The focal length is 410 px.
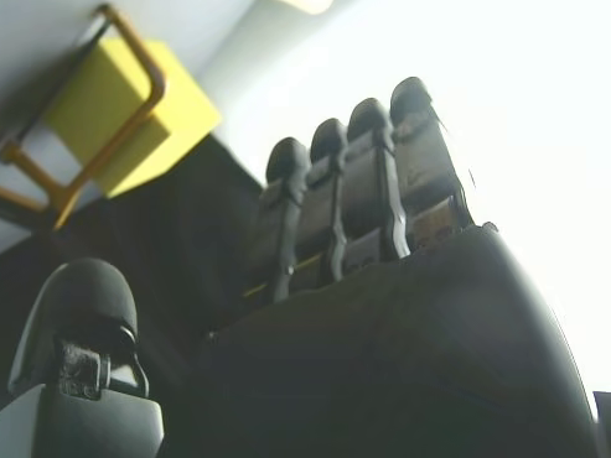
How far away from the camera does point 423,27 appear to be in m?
0.545

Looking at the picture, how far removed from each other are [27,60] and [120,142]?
9.6cm

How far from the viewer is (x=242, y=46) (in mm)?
639

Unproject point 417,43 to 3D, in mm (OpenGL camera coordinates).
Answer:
(153, 254, -560)

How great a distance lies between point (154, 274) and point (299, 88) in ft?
1.716

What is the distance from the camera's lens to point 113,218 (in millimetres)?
919

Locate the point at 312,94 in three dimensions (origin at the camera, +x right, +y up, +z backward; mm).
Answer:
(12, 218, -658)

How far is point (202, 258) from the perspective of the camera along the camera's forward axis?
0.887 meters

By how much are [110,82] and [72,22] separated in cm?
6.1

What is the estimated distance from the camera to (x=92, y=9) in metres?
0.312

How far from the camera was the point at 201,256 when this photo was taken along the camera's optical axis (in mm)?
888

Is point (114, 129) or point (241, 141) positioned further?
point (241, 141)

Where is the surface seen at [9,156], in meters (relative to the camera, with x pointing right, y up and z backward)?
(-0.288, 0.070, -0.387)

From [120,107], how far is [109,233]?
2.036ft

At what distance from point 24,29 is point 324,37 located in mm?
412

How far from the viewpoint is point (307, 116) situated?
687mm

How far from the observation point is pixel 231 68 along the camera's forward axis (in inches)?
26.36

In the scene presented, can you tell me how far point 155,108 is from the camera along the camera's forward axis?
369 mm

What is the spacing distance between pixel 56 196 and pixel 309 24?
410 millimetres

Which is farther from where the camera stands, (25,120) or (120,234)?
(120,234)
